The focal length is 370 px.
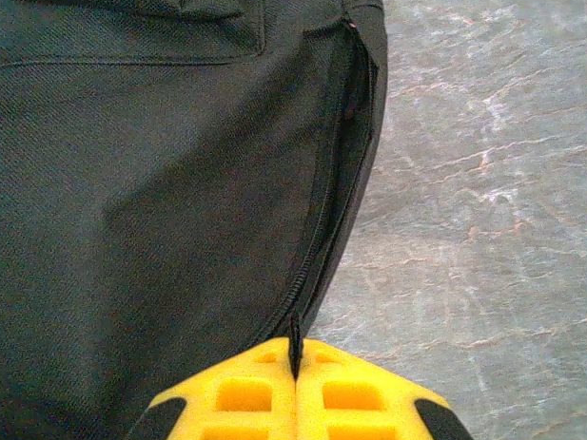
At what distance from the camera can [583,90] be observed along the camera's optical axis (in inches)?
10.67

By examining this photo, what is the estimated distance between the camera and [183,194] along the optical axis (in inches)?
7.78

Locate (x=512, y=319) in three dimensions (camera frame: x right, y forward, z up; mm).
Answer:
(135, 226, -62)

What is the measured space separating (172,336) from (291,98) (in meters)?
0.148

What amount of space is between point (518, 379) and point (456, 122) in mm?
174

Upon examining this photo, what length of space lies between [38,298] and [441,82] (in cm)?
29.0

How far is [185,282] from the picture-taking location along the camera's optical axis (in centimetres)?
19.2

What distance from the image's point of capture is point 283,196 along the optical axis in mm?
212

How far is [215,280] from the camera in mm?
197

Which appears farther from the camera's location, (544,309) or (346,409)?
(544,309)

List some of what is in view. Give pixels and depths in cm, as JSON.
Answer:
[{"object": "bag", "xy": [135, 183], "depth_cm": 19.1}]

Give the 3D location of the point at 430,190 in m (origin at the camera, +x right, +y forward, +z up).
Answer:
(0.093, 0.251, 0.020)

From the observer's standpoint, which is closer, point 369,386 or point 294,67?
point 369,386

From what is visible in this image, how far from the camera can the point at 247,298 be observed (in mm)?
197

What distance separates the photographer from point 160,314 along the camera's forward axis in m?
0.187

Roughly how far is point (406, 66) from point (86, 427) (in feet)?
0.995

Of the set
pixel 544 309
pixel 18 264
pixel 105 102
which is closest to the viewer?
pixel 18 264

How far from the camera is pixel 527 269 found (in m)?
0.235
